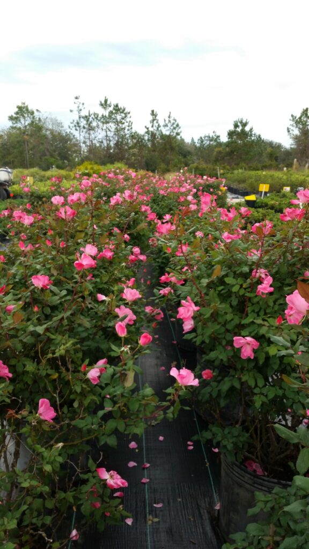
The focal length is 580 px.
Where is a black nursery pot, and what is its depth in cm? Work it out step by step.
Pixel: (241, 496)
Edge pixels: (226, 540), (250, 471)
Size in pixels = sqrt((250 - 226)^2 + (540 - 471)^2) = 73 px
Real size: about 22.0 cm
Depth = focal length * real size / size in pixels = 580 * 22.0 / 73 = 174.8 cm
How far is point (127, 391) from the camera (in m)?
1.454
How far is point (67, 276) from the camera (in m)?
1.801
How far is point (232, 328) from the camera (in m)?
1.652
